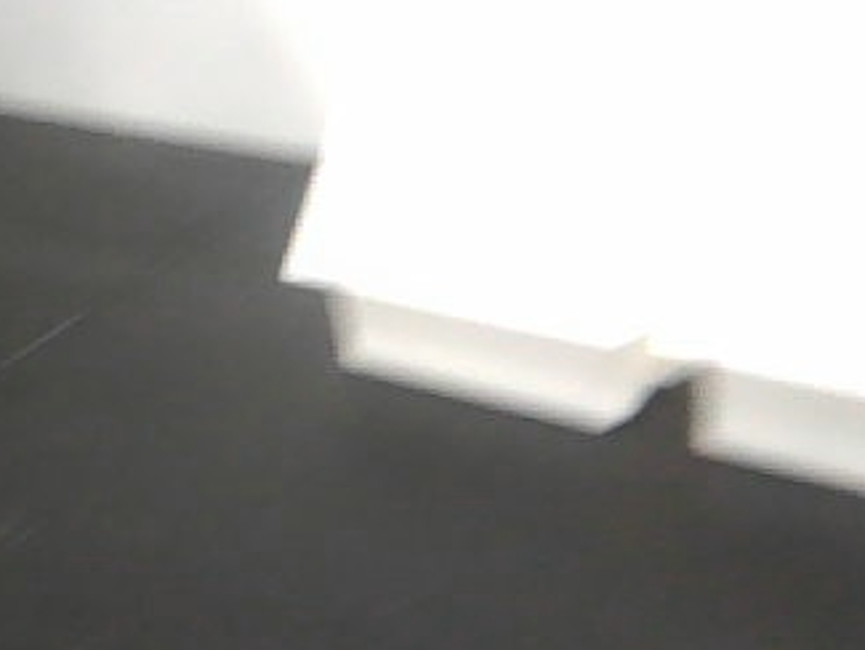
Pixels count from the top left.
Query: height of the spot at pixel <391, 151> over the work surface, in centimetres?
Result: 9
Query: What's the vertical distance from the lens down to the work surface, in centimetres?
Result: 29
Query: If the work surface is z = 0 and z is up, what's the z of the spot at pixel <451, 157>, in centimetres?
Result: 8
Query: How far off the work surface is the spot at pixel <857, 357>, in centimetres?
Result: 6
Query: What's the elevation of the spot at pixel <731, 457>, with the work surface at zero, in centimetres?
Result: 0
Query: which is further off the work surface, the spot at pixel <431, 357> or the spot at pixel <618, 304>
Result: spot at pixel <618, 304>
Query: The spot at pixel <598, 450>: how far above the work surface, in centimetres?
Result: 0
